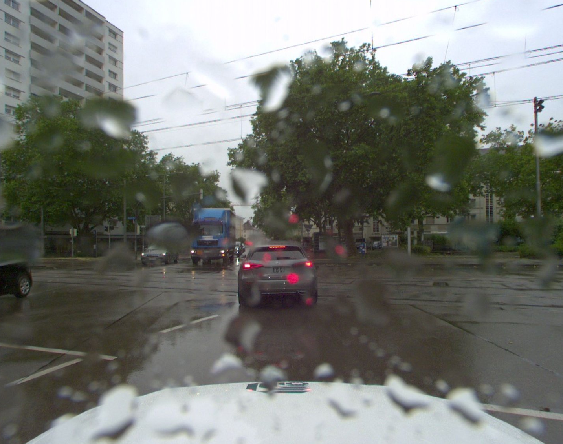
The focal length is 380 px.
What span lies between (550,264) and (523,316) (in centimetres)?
1969

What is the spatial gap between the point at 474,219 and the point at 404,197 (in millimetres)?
42580

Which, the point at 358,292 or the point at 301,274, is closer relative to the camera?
the point at 301,274

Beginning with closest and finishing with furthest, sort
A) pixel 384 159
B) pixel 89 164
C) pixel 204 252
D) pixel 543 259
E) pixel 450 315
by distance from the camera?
pixel 450 315
pixel 204 252
pixel 543 259
pixel 384 159
pixel 89 164

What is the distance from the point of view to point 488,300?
8.78 m

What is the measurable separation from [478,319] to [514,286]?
5.64m

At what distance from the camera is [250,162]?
32.1 metres

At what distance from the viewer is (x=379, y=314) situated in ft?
23.7

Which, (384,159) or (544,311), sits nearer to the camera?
(544,311)

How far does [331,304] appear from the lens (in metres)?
8.35

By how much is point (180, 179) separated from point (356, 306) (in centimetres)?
6613

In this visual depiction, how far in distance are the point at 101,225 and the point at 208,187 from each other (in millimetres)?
22378

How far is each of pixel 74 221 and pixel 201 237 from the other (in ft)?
129

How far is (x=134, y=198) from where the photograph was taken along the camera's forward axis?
48835 mm

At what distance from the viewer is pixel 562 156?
48730 mm

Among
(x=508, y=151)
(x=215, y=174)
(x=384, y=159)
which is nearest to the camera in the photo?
(x=384, y=159)

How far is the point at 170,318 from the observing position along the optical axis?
23.7 ft

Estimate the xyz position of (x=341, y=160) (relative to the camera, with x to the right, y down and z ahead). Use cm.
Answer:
(462, -467, 2991)

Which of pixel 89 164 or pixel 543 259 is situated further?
pixel 89 164

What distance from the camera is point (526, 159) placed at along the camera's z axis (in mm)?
52713

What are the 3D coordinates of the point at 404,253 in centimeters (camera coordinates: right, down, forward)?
(1122, 290, 3529)

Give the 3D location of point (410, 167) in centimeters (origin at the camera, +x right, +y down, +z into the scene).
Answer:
(1148, -481, 3464)

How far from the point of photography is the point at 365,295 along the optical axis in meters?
9.66
